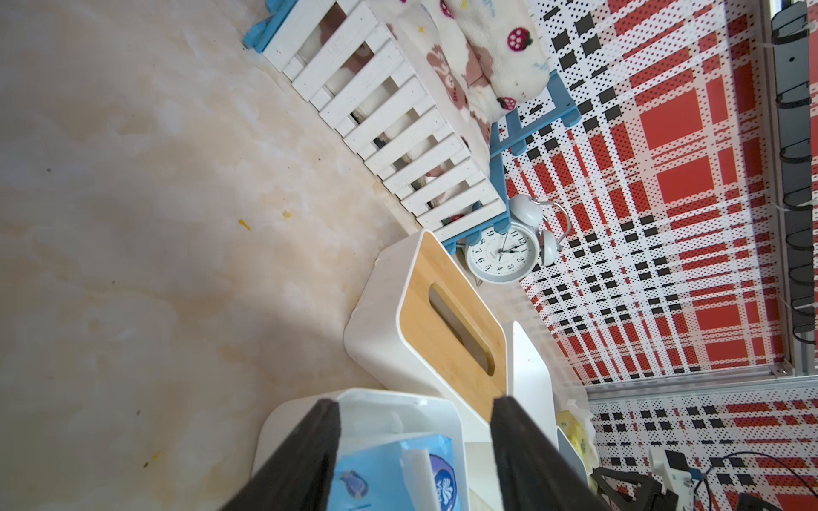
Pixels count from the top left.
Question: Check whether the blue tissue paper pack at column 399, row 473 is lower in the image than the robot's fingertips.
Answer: Yes.

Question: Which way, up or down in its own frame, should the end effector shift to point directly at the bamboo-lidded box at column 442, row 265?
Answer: It's down.

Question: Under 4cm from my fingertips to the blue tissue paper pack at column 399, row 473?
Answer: no

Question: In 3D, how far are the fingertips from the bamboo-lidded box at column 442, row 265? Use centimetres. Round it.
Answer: I estimate 19cm.

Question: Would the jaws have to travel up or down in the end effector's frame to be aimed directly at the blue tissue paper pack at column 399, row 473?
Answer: It's down in the gripper's frame.

